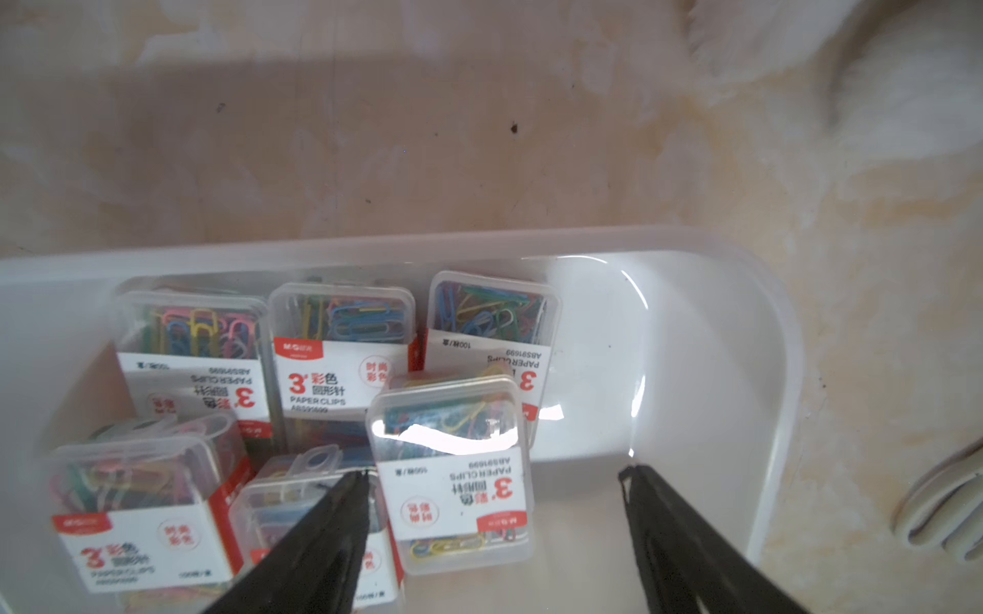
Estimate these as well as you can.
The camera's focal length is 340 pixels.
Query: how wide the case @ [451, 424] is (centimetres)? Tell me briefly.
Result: The span of the case @ [451, 424] from edge to edge is 5.2cm.
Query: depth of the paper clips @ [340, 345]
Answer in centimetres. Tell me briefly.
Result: Along the camera's viewing axis, the paper clips @ [340, 345] is 12.9cm out.
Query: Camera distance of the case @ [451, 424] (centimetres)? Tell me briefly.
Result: The z-distance from the camera to the case @ [451, 424] is 11.8cm.
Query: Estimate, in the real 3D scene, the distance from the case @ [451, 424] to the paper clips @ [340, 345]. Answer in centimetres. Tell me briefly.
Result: Measured in 3D, the distance from the case @ [451, 424] to the paper clips @ [340, 345] is 5.1cm.
